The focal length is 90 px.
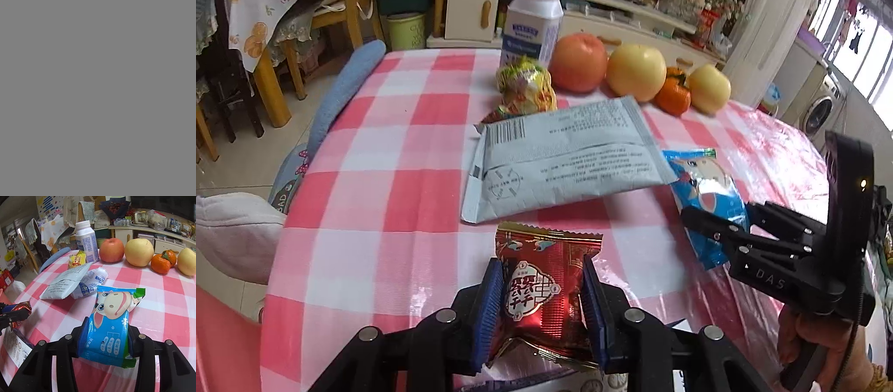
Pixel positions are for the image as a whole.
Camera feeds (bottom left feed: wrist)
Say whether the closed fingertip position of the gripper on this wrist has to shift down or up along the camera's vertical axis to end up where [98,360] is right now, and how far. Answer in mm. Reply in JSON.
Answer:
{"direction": "down", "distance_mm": 27}

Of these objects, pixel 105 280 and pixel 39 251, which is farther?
pixel 39 251

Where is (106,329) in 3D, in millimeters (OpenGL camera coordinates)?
(8, -36, -89)

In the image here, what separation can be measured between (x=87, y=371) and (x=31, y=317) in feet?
0.562

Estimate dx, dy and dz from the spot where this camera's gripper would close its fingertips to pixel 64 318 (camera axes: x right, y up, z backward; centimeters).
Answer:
(-7.5, -0.4, -3.1)

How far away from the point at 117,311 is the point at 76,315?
8.7 centimetres

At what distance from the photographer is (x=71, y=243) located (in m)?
1.434

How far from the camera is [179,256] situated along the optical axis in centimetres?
16.8

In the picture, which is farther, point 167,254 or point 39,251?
point 39,251

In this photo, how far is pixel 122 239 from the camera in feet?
3.557

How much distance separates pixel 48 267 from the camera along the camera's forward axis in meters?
0.344

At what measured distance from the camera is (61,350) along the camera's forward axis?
0.059 m

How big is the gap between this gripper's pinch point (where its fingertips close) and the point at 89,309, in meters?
0.047

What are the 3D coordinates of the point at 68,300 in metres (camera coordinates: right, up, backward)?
(-0.063, -0.012, -0.189)

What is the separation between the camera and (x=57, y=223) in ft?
3.026

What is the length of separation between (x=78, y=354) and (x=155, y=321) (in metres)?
0.121

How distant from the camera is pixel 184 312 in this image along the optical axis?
0.111 meters

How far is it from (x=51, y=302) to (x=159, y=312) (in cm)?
22.0

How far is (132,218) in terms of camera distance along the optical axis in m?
0.905

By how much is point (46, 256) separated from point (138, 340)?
1.742 meters

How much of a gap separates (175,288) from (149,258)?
98 millimetres

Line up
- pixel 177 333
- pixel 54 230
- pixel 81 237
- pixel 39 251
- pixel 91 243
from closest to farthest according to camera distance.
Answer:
pixel 177 333 < pixel 81 237 < pixel 91 243 < pixel 54 230 < pixel 39 251

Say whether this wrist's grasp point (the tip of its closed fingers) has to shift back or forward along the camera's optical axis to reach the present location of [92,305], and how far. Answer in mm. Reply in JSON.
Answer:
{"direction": "forward", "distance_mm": 40}

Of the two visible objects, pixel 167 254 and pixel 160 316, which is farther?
pixel 167 254

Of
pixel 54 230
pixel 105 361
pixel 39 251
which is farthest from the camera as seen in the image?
pixel 39 251

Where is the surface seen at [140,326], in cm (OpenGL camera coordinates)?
(6.3, -4.9, -12.1)

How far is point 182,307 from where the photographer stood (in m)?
0.119
